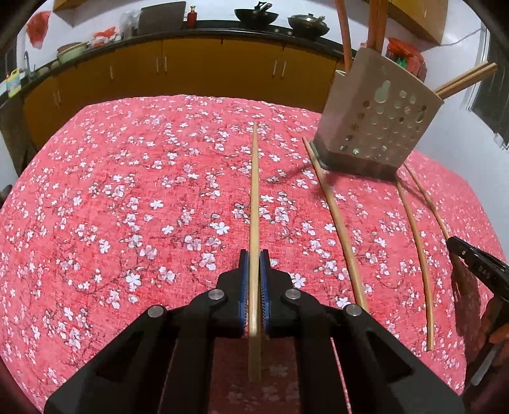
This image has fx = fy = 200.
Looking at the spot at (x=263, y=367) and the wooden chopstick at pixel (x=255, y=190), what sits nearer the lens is the spot at (x=263, y=367).
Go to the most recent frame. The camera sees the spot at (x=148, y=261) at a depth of 0.114 m.
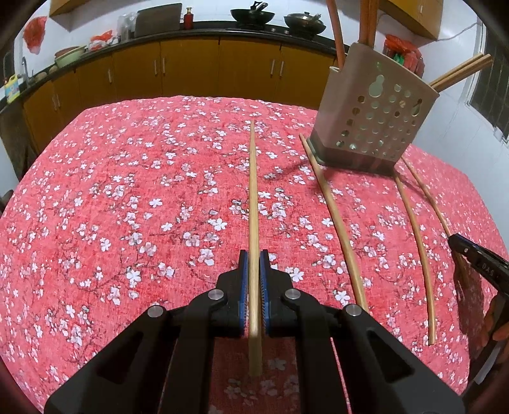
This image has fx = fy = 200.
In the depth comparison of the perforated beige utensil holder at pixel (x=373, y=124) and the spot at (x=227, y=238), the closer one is the spot at (x=227, y=238).
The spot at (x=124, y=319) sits 0.087 m from the camera.
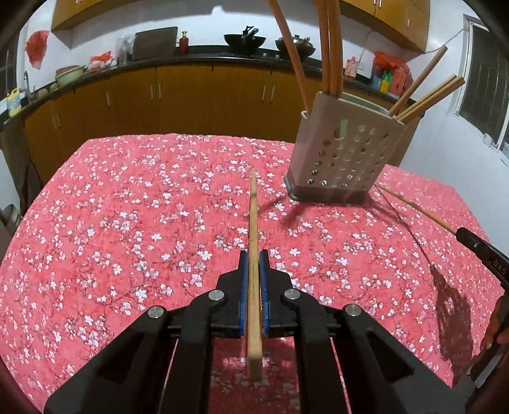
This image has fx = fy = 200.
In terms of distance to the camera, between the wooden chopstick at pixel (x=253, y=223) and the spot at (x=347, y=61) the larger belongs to the spot at (x=347, y=61).
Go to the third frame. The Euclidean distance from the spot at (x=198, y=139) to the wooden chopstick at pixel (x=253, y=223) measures 0.260 m.
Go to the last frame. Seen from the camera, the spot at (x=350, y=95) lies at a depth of 0.208 m.
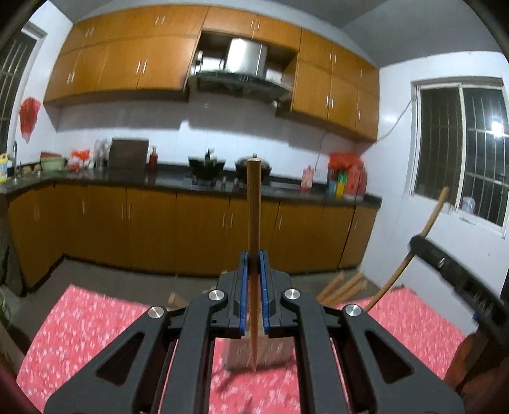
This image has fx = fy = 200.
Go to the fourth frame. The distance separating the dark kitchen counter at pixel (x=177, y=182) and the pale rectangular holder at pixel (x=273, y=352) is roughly 1.306 m.
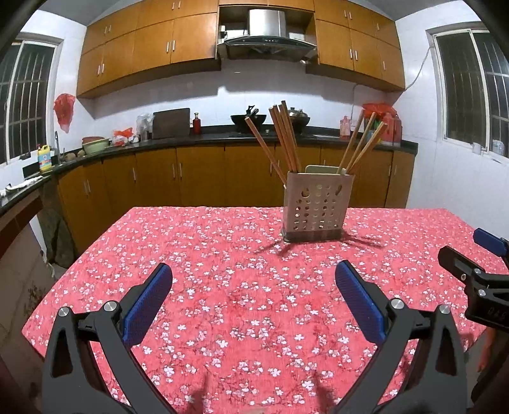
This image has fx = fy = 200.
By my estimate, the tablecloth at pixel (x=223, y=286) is 0.272 m from the camera.
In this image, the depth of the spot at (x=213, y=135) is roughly 1.598 m.
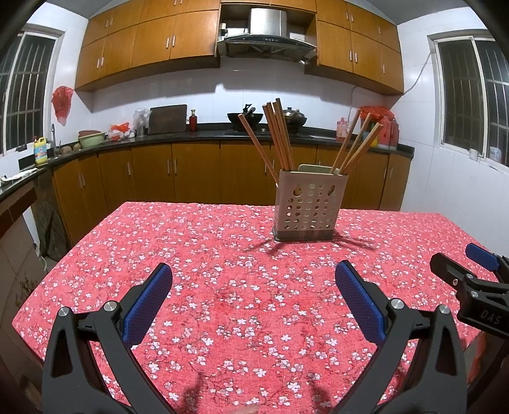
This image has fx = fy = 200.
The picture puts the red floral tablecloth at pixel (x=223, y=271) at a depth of 0.295 m.
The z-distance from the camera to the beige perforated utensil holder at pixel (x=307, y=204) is 0.356 m.
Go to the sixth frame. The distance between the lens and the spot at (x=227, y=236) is 0.390 m.
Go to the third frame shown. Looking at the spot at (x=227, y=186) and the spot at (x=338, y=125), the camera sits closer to the spot at (x=338, y=125).
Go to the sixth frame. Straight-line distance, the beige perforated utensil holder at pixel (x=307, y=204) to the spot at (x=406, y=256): 0.260 m.
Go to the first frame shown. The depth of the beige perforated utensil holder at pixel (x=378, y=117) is 0.155 m.
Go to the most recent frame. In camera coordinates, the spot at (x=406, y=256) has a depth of 0.322 m.
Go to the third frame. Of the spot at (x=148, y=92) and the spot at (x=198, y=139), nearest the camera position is the spot at (x=198, y=139).
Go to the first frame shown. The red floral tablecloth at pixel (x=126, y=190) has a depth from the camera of 0.147 m.
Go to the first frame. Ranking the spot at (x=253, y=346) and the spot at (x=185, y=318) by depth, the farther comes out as the spot at (x=253, y=346).
